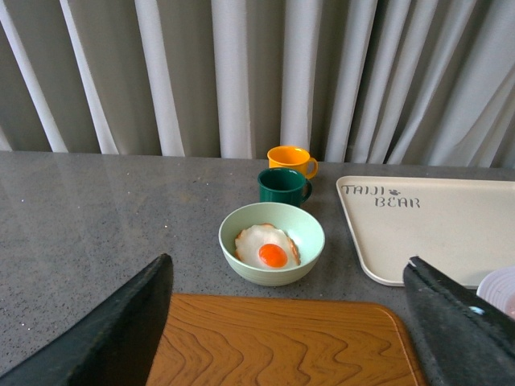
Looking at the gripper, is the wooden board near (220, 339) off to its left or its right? Left.
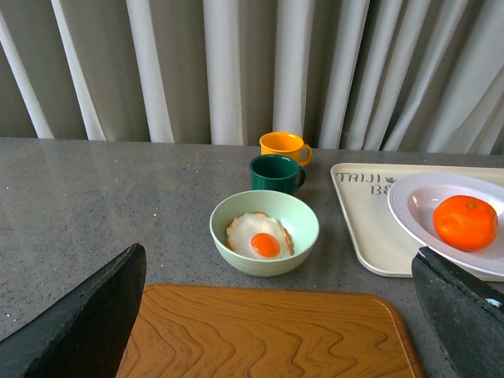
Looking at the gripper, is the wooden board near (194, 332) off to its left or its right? Left.
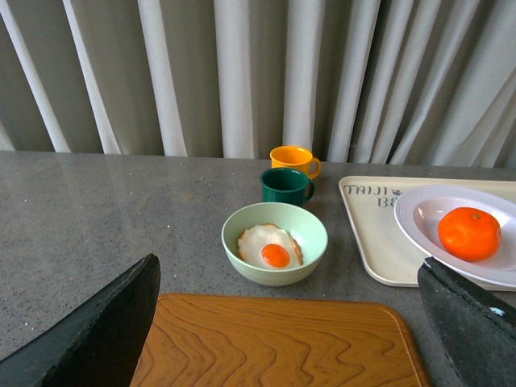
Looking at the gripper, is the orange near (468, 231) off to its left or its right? Right.
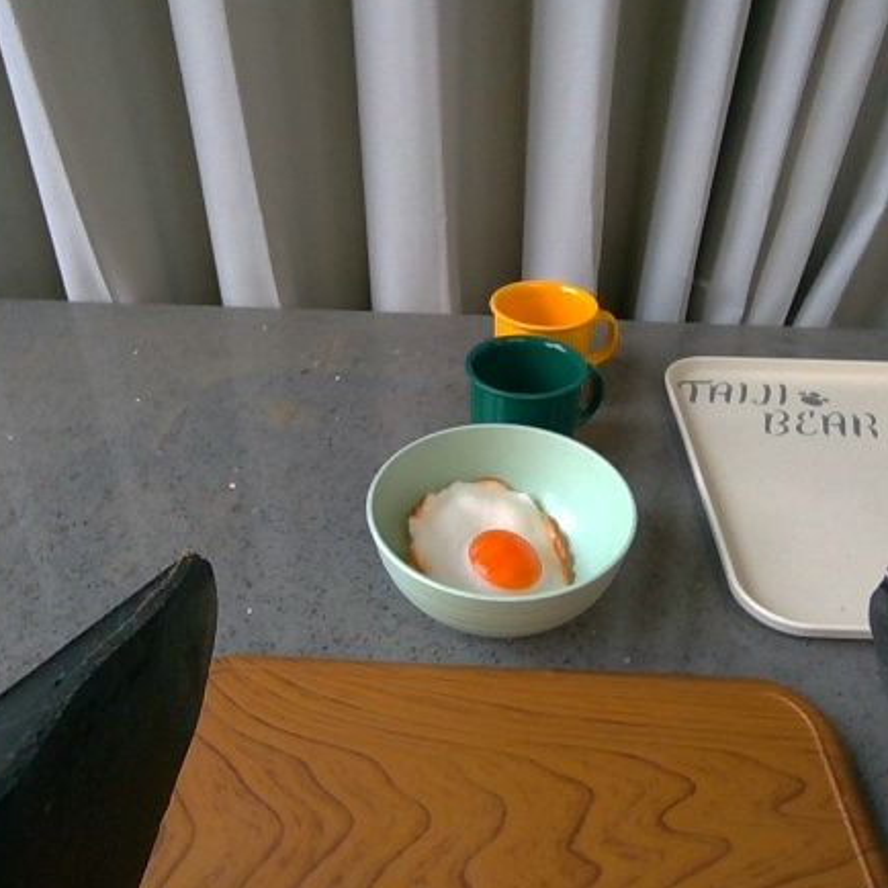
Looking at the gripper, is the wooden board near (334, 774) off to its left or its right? Left.
